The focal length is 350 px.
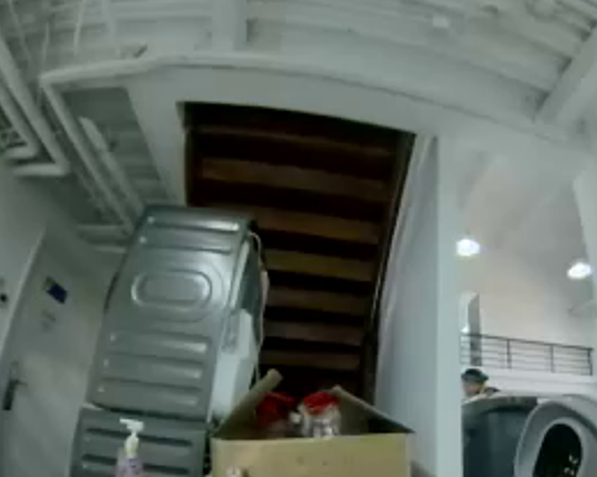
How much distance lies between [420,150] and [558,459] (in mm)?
2116

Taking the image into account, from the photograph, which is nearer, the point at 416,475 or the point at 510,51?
the point at 416,475

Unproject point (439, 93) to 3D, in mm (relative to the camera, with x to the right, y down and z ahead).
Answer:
(625, -746, 1659)

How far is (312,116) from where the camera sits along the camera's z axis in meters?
2.177

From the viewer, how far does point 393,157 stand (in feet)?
6.735

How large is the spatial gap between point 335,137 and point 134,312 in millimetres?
1370

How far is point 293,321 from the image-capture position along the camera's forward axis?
2.646 meters

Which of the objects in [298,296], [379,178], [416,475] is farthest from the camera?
[298,296]

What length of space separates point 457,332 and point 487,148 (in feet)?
3.662

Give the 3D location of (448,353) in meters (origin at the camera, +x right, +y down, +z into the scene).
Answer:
(0.538, 0.415, 1.160)

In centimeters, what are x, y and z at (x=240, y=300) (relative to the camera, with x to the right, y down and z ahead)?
(-24.0, 24.4, 149.3)

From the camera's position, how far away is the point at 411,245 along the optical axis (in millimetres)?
1990

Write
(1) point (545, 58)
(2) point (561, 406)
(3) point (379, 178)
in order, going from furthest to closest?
(3) point (379, 178) > (1) point (545, 58) > (2) point (561, 406)

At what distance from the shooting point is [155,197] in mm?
2884

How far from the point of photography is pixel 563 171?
168.3cm

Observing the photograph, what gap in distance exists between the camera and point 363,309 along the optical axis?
2457mm

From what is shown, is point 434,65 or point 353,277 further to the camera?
point 353,277

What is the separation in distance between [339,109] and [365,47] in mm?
344

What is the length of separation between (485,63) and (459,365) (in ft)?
5.094

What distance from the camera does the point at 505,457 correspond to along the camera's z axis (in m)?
0.994

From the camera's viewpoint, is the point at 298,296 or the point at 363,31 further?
the point at 298,296

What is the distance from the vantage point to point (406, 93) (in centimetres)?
168.2

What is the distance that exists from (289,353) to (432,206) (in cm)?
164.0
